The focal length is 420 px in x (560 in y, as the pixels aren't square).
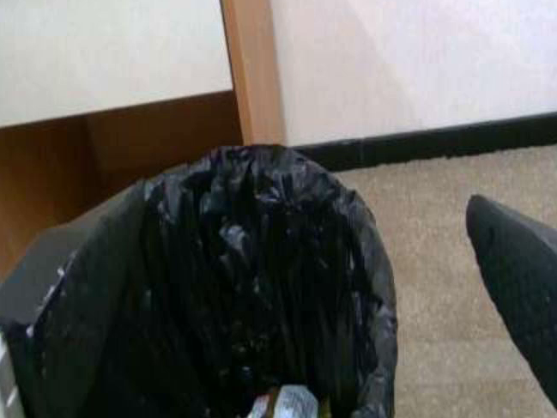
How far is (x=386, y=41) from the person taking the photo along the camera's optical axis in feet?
2.491

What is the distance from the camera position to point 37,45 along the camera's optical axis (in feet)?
1.442

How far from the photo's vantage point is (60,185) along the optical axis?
73.1cm

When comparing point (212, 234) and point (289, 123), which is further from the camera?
point (289, 123)

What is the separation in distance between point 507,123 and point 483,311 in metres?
0.360

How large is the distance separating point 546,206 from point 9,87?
795mm

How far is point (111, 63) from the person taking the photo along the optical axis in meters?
0.446

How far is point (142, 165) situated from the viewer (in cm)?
87.0

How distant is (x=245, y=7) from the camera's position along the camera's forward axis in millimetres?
484

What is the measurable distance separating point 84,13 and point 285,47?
0.417 metres

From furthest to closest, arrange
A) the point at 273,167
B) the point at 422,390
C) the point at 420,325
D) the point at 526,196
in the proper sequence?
the point at 526,196
the point at 420,325
the point at 422,390
the point at 273,167

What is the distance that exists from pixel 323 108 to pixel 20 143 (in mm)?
526

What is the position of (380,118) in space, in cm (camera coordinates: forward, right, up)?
(82.8, 20.0, 13.3)

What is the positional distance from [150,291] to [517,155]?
73.9cm

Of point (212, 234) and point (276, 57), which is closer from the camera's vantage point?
point (212, 234)

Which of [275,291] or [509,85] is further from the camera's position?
[509,85]

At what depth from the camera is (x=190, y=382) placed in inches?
15.64

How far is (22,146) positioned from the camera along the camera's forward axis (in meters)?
0.641

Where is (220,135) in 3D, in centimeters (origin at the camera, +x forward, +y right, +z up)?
(84.5, -11.6, 11.2)

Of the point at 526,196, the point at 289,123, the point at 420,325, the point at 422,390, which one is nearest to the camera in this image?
the point at 422,390

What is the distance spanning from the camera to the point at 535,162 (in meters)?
0.790

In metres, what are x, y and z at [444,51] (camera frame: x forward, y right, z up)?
(0.762, 0.301, 0.215)

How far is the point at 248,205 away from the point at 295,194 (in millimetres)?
44
